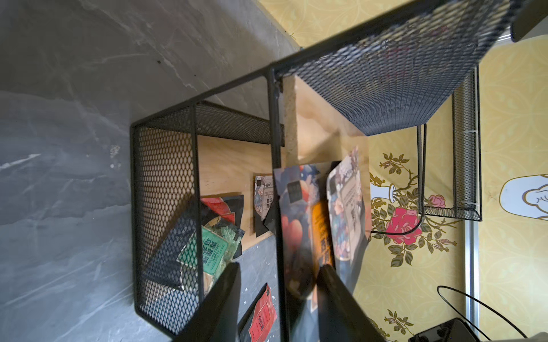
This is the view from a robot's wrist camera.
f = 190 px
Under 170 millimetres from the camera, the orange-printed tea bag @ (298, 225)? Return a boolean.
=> True
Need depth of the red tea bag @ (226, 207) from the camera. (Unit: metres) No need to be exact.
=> It's about 0.24 metres away.
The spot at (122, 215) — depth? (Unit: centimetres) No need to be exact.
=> 17 centimetres from the camera.
